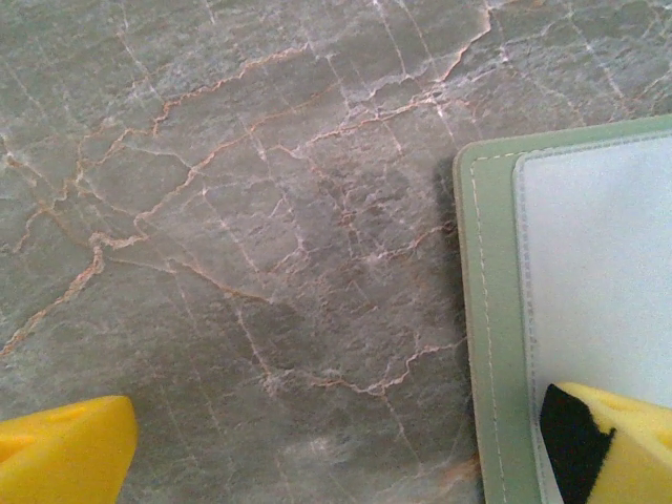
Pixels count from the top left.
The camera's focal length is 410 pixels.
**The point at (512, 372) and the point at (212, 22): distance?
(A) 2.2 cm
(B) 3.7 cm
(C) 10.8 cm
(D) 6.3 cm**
(C)

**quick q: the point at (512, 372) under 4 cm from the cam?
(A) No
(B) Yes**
(A)

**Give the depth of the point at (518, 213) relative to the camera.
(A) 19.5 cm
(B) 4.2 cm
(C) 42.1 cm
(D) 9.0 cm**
(D)

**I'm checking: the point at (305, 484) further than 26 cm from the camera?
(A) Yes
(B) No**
(B)

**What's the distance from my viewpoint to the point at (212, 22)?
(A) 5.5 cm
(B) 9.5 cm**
(B)

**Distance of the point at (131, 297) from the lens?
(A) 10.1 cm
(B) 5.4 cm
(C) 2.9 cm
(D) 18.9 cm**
(A)

